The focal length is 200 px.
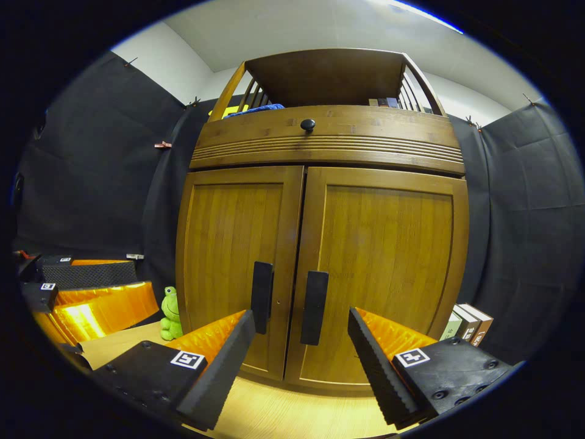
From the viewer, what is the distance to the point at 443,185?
0.244 metres

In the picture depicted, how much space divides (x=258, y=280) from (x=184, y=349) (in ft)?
0.684

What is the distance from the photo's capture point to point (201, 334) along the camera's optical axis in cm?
9.8

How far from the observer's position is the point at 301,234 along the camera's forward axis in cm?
31.1

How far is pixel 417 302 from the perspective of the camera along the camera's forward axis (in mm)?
238

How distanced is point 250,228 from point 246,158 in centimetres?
15.3

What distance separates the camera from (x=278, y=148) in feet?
1.119

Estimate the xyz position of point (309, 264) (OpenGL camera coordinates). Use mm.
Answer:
(26, -82, -301)

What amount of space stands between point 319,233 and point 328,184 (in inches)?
3.59

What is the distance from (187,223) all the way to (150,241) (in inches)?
26.62

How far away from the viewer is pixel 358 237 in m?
0.284

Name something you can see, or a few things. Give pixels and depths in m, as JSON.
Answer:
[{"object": "round knob", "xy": [308, 125], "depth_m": 0.311}, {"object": "wooden shoe cabinet", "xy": [328, 140], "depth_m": 0.317}, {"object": "green frog toy", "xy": [170, 314], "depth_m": 0.474}]

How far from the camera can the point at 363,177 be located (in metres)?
0.290

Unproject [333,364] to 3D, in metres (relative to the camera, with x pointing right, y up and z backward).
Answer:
(0.075, -0.314, -0.268)

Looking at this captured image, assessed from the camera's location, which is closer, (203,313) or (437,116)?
(437,116)

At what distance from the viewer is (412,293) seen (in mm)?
244

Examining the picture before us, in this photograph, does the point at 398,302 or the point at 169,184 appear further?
the point at 169,184

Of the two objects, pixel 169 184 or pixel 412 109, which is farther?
pixel 169 184
